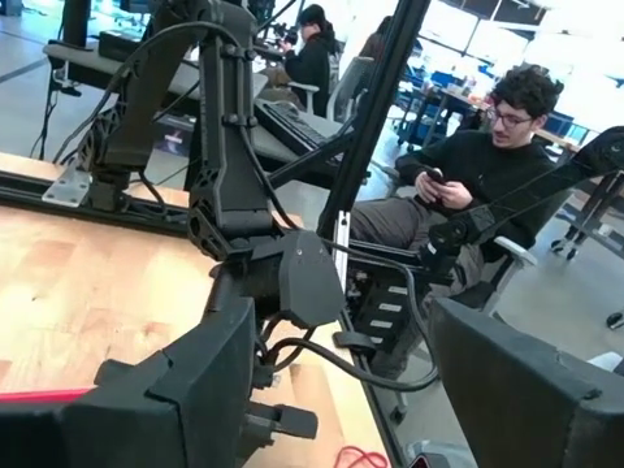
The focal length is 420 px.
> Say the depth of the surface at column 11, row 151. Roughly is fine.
about 96 in
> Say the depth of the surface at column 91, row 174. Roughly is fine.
about 24 in
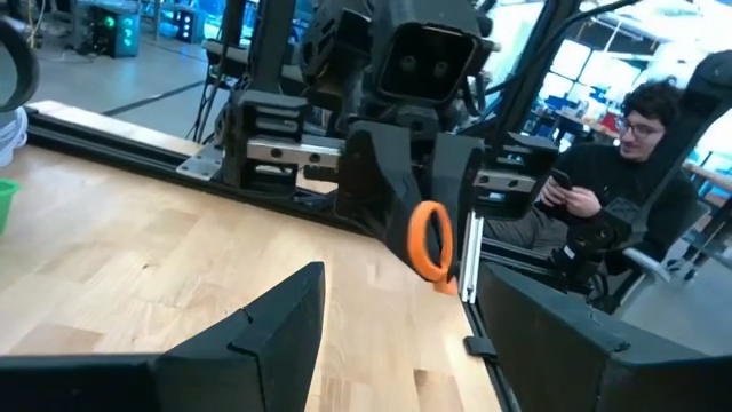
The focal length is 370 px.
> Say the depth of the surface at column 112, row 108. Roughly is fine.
about 111 in
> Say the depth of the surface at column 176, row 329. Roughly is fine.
about 13 in
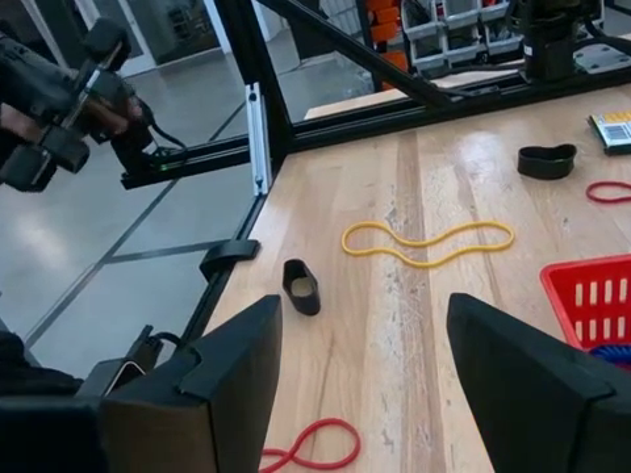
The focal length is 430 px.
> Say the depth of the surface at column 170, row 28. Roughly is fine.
about 200 in
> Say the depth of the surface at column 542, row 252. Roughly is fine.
about 12 in
